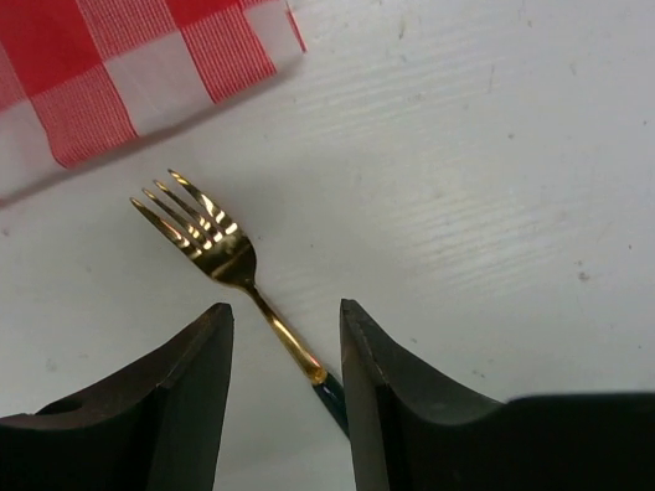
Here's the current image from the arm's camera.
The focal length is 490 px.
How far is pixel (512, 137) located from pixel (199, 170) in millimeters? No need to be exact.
123 millimeters.
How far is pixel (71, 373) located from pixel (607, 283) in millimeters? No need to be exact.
238 millimeters.
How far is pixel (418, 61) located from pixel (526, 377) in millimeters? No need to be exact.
151 millimeters.
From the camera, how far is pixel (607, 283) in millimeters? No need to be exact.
221 millimeters.
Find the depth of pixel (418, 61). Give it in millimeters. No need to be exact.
183 millimeters.
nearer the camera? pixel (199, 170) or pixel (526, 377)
Pixel (199, 170).
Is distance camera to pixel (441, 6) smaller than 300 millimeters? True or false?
True.
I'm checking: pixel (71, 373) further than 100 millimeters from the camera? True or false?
True.
